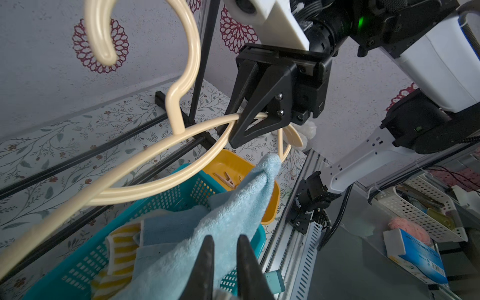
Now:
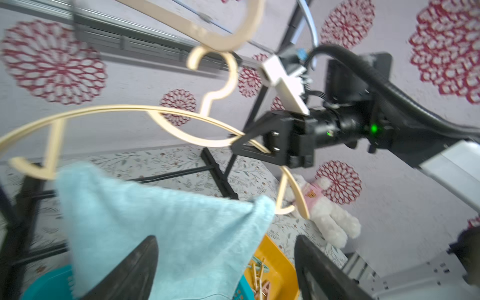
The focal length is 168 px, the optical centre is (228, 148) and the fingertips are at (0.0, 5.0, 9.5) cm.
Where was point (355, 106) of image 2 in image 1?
[337, 2]
